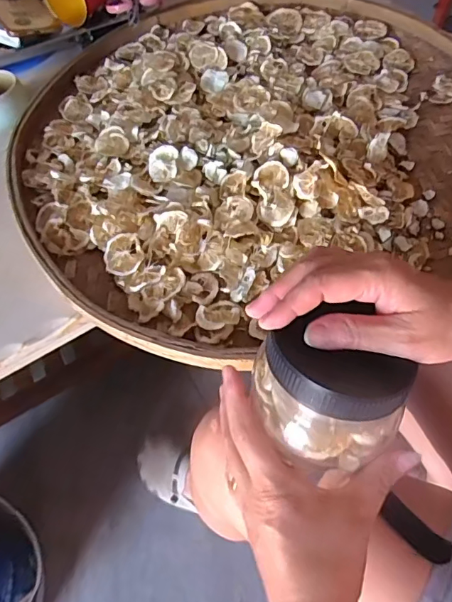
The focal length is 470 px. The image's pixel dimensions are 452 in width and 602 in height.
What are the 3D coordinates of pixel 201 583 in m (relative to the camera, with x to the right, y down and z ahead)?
(-0.032, 0.435, 0.840)

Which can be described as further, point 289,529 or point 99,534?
point 99,534

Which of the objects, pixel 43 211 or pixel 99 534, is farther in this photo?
pixel 99 534

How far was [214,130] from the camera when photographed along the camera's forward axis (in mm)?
599

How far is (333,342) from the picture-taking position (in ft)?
0.91

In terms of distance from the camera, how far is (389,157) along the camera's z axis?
1.800 ft

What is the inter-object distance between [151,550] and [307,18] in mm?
924

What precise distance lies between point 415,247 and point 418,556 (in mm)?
282

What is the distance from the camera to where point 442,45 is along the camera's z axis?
65.2 cm

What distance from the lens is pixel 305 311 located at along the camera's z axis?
28.1 cm

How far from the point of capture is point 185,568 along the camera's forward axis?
84.6 centimetres

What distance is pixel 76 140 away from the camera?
0.62 meters

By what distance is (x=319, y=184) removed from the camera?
1.678ft

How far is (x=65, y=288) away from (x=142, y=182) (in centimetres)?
15.9

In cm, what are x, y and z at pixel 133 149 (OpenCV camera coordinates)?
(-11.8, -20.0, 59.2)

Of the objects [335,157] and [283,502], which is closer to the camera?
[283,502]

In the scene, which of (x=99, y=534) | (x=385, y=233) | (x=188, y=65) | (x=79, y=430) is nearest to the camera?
(x=385, y=233)

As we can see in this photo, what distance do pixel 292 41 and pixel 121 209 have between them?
0.43m

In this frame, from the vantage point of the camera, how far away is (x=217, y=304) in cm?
48.5

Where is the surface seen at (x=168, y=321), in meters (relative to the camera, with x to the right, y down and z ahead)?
(-0.055, 0.015, 0.486)

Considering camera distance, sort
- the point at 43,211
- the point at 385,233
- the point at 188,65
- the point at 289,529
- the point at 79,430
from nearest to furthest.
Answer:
1. the point at 289,529
2. the point at 385,233
3. the point at 43,211
4. the point at 188,65
5. the point at 79,430

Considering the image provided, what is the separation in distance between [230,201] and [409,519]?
34.1 centimetres

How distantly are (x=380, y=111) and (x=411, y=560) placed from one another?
0.50 metres
